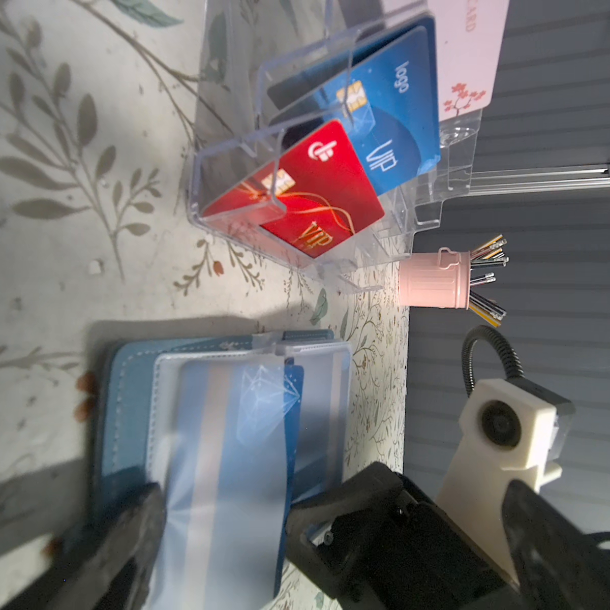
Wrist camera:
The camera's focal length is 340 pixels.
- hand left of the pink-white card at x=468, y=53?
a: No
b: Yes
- b: Yes
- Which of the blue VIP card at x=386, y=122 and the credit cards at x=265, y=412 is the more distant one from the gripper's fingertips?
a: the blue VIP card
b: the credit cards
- a: the blue VIP card
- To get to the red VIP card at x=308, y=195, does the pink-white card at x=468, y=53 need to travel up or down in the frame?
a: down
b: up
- a: down
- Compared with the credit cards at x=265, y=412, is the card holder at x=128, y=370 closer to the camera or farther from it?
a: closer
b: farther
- a: closer
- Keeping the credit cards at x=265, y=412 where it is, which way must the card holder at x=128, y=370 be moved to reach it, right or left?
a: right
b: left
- a: right
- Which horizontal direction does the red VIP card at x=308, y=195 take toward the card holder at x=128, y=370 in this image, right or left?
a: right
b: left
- b: left
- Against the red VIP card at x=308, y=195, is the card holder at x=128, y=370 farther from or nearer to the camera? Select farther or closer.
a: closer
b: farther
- a: closer
